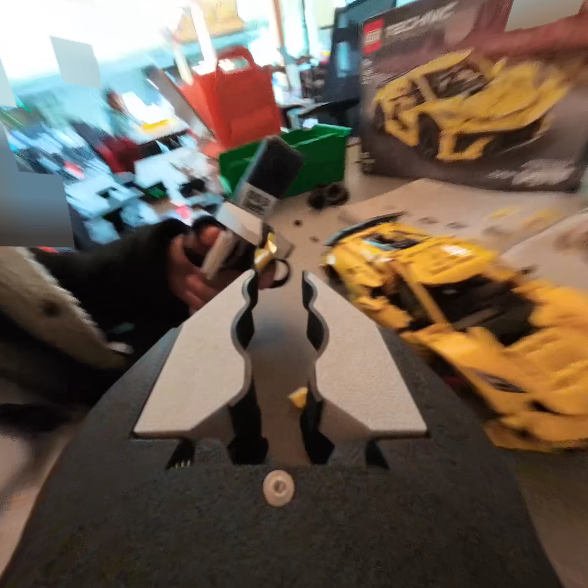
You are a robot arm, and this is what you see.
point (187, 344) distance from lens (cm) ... 8.6
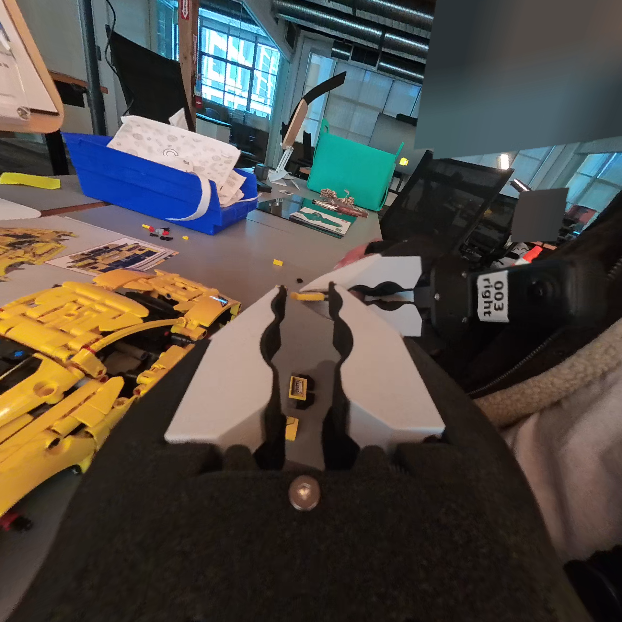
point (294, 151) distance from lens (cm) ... 372.3
